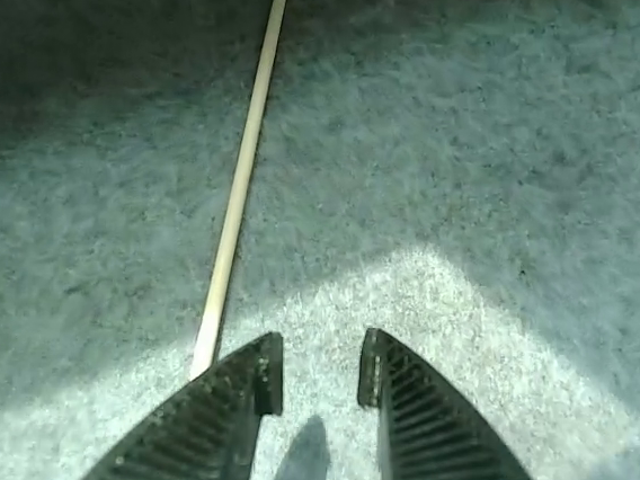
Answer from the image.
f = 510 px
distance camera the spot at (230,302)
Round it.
7 inches
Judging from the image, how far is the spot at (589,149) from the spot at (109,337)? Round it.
9 inches
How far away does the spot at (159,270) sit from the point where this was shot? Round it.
8 inches
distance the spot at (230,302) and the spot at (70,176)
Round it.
3 inches
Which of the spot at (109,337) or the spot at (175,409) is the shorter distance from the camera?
The spot at (175,409)
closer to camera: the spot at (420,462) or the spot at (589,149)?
The spot at (420,462)
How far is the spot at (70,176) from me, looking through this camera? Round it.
8 inches
